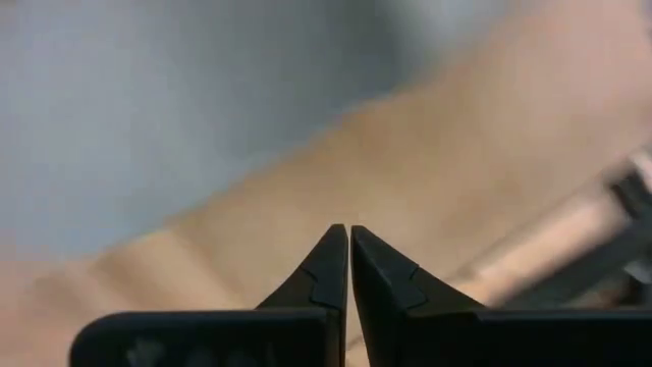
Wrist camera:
(1) Does the camera see the spot at (313, 49) at a greater distance than the spot at (370, 188)? (Y/N)
Solution: N.
(2) How distant is the spot at (370, 188) from the spot at (293, 225)? Report lengths in cm.
Solution: 3.5 cm.
(3) From this vantage point, how far off is the spot at (293, 225)? Report lengths in cm.
Solution: 13.9 cm.
(4) I'd like the distance from the camera to the spot at (278, 69). Report lengths in cm.
Solution: 10.7 cm.
